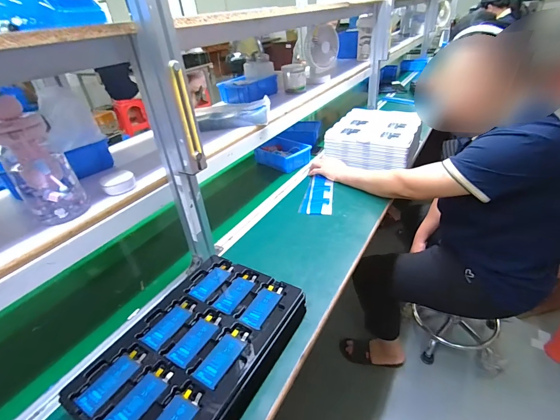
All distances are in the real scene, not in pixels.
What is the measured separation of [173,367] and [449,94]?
2.836 ft

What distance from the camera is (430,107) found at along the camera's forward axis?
0.83 m

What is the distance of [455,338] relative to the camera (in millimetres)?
1186

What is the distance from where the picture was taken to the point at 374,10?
4.109 ft

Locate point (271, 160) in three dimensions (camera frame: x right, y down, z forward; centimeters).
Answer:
(-3.1, -17.4, 108.4)

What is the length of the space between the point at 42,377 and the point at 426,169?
89.1cm

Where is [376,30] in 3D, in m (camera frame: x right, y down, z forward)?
(0.414, -0.773, 1.298)

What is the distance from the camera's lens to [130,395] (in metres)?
0.45

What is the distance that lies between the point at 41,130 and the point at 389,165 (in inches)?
33.87

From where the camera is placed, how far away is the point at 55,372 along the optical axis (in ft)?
1.76

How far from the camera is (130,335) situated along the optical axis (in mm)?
525

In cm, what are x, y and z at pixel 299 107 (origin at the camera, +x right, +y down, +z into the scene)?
(6.3, -32.8, 97.6)

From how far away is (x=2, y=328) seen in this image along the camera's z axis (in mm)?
662

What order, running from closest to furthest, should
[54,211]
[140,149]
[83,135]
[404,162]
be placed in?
[54,211], [83,135], [140,149], [404,162]

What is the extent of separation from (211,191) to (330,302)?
60.6 cm

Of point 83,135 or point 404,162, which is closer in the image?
point 83,135

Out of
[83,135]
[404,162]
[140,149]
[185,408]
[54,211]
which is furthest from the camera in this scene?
[404,162]

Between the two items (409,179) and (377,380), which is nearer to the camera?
(409,179)

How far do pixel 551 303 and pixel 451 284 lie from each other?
617 millimetres

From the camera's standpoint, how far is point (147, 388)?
1.496ft

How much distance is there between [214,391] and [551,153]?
32.40 inches

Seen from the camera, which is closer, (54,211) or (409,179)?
(54,211)

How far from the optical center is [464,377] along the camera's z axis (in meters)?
1.13
